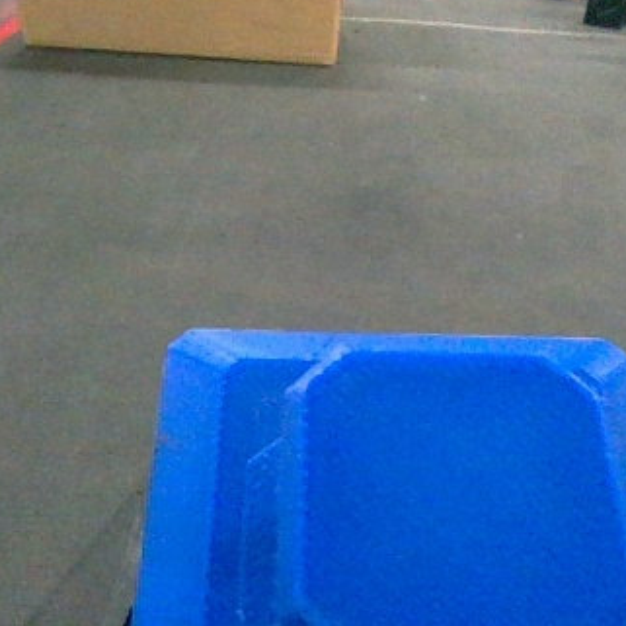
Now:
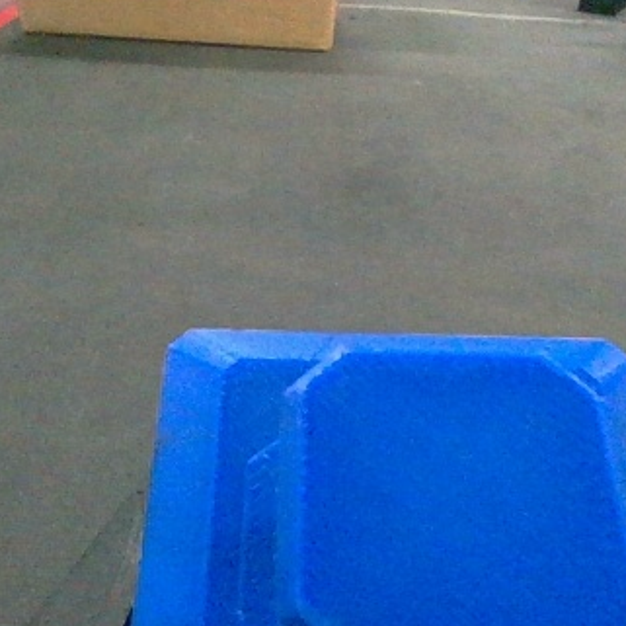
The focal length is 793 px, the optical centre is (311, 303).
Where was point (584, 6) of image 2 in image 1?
[589, 19]
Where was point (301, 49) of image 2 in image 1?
[305, 64]
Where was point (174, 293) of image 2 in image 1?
[175, 319]
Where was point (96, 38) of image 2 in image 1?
[98, 52]
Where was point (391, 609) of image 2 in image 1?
on the gripper
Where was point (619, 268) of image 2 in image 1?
out of view
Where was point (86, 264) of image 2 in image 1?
[86, 288]
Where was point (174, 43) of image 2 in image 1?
[177, 58]
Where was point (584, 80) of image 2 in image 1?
[590, 96]
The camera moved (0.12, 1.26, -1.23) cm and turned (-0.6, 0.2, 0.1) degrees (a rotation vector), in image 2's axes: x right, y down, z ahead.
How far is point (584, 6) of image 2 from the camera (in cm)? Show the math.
Same point in image 1: (589, 19)
Lens distortion: small
Corrected for the turn = (589, 19) rotated by (0.6, -0.2, -0.1) degrees = (586, 9)
Shift in y = 9 - 6 = 3 px, too small to triangulate
Depth by eye ≈ 153.1 cm
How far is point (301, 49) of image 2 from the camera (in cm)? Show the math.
Same point in image 1: (305, 64)
Lens distortion: small
Corrected for the turn = (305, 64) rotated by (0.6, -0.2, -0.1) degrees = (302, 55)
Shift in y = 55 - 49 = 6 px, too small to triangulate
Depth by eye ≈ 113.8 cm
